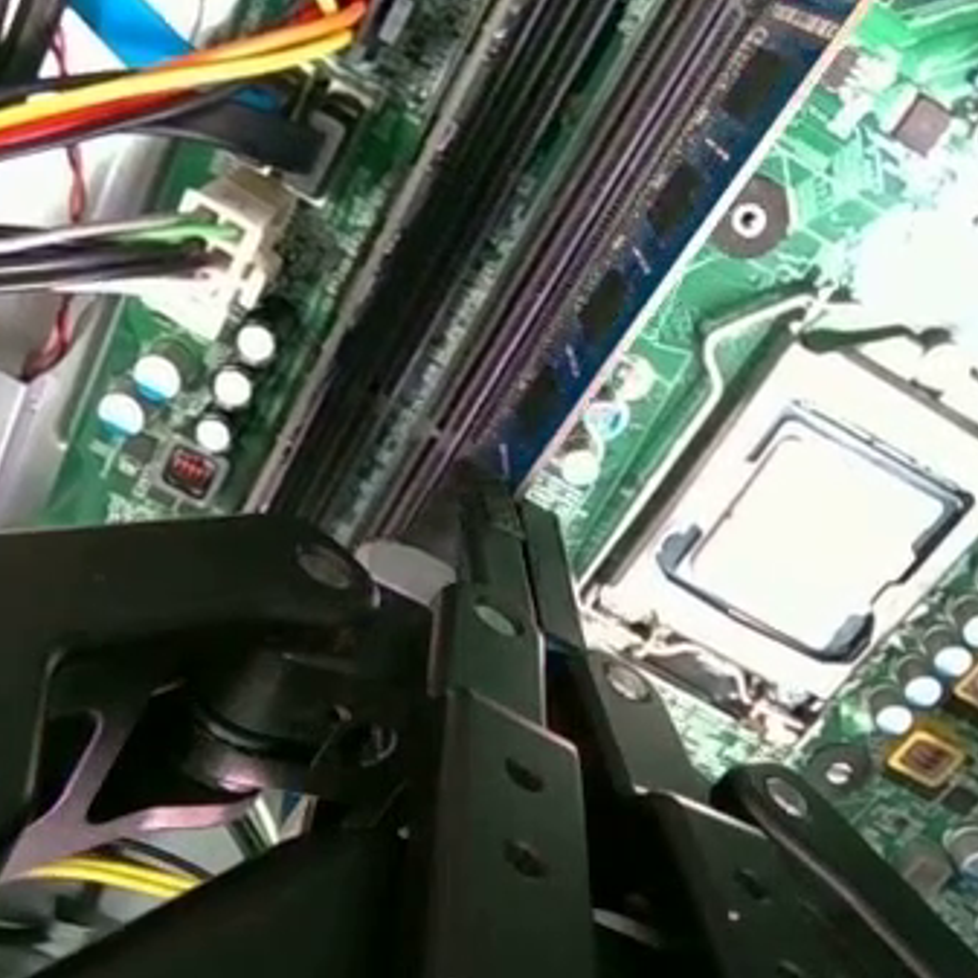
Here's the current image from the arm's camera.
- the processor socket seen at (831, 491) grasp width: 2 inches.
